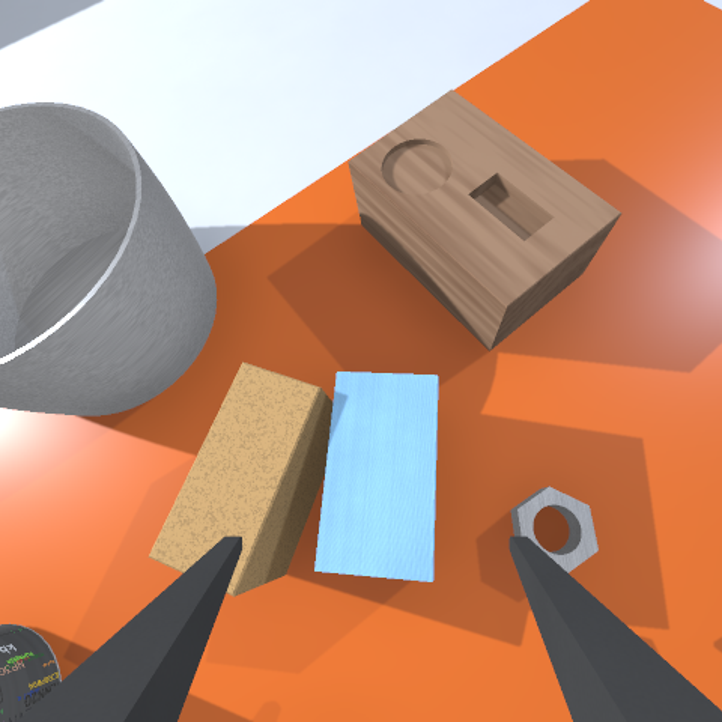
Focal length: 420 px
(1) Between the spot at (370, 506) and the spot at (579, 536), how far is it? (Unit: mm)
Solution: 99
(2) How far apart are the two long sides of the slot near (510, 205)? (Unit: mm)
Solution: 20
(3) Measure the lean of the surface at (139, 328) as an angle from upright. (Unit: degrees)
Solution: 4
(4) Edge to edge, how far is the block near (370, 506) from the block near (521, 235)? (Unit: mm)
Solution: 45
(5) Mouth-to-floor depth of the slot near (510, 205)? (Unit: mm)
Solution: 8
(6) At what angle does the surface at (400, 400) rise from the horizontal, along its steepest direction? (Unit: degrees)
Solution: 0
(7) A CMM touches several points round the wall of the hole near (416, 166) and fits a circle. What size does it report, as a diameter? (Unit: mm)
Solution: 37
